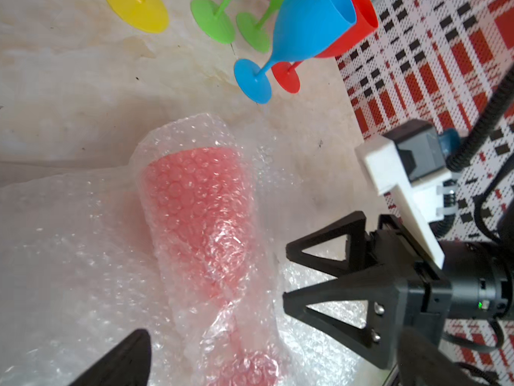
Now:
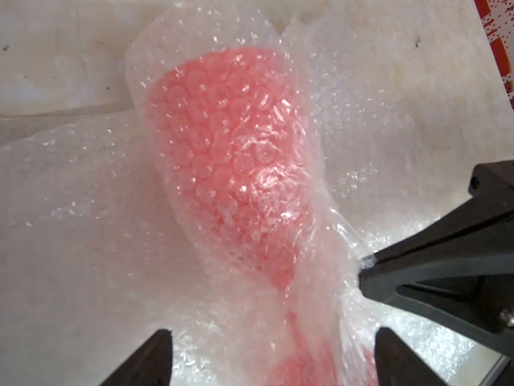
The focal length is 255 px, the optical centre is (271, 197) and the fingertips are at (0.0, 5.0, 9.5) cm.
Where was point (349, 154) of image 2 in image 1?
[268, 216]
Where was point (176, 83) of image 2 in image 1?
[176, 164]
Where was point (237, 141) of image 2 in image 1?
[210, 203]
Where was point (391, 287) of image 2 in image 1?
[301, 306]
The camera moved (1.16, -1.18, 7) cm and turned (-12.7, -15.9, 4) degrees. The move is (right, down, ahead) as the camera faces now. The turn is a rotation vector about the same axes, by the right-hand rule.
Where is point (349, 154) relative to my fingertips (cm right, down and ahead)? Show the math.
In image 1: (268, 216)
Lens distortion: small
Without the rotation = (268, 216) rotated by (12.7, 15.9, -4) degrees = (340, 156)
Shift in x = 340 - 349 = -9 px, too small to triangulate
Estimated depth ~ 26.3 cm
Right of the camera ~ 8.1 cm
Down from the camera ~ -4.2 cm
Offset = (right, down, depth) - fingertips = (8.1, -4.2, 26.3) - (0.0, 5.0, 9.5) = (8.1, -9.2, 16.8) cm
If I closed now, would that point be between the fingertips? no
